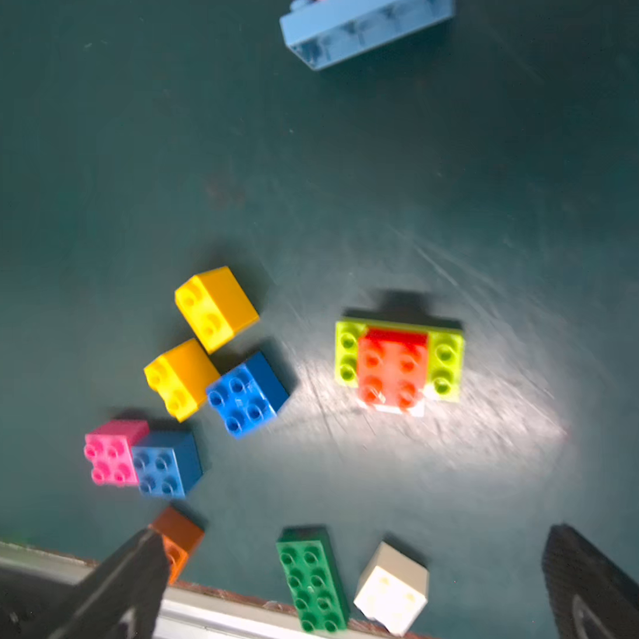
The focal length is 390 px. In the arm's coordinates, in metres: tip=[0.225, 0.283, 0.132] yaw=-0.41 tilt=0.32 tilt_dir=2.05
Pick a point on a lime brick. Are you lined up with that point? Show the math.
Lime brick: at (446, 365)
Going straight down, the gripper lands at: (398, 393)
Offset right in the picture ≈ 0.021 m
Offset up in the picture ≈ 0.008 m
Picture right, in the arm's axes = (cos(yaw), sin(yaw)) = (cos(-0.41), sin(-0.41)) = (0.917, -0.399)
Picture up, in the arm's axes = (-sin(yaw), cos(yaw)) = (0.399, 0.917)
Move = offset right × picture right + offset up × picture up = 0.021 × (0.917, -0.399) + 0.008 × (0.399, 0.917) = (0.022, -0.001) m
Goal = tip + move = (0.225, 0.283) + (0.022, -0.001) = (0.247, 0.282) m
Distance to move = √(0.022² + (-0.001)²) = 0.022 m
Lined up (within 0.02 m)? 0.022 ≥ 0.02, so no
